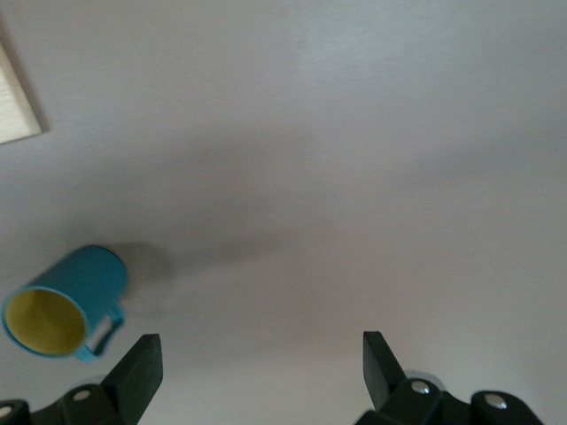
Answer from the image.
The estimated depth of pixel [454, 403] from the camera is 103 mm.
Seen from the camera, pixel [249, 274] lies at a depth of 407 mm.
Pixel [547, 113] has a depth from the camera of 352 mm.
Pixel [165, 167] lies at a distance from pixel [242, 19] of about 167 mm.
